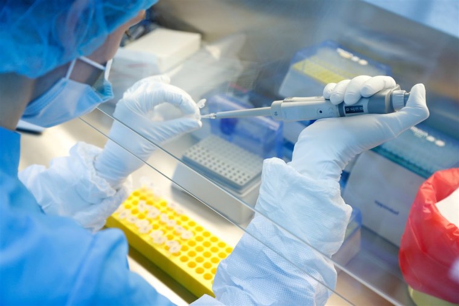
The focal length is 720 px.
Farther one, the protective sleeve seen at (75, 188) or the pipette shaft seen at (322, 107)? the protective sleeve
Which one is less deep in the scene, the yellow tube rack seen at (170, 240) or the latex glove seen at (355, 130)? the latex glove
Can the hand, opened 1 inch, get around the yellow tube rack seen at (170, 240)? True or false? false
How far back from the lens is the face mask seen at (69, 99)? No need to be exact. 31 inches
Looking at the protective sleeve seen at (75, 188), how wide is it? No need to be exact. 5 inches
